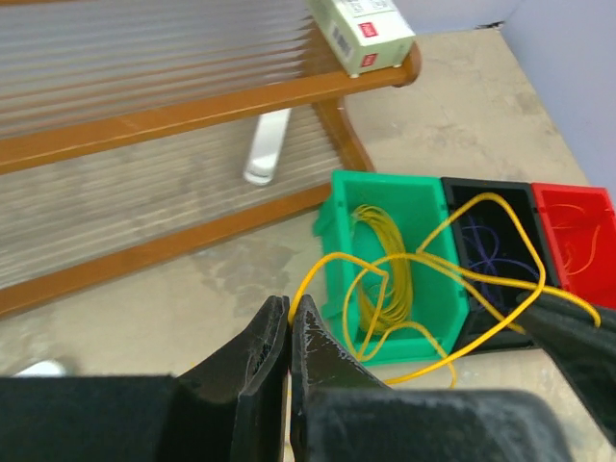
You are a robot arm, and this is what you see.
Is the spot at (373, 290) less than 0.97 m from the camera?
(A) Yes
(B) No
A
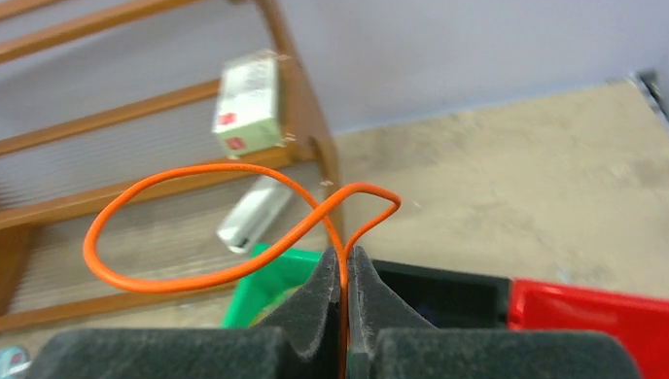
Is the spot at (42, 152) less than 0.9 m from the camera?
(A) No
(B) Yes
B
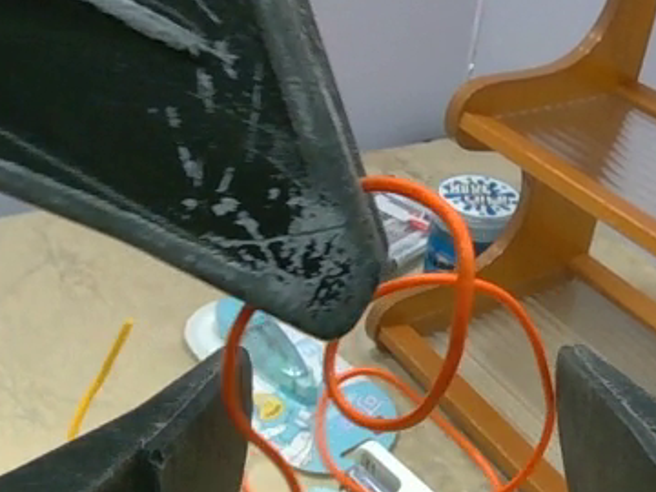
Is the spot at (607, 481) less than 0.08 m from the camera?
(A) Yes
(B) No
B
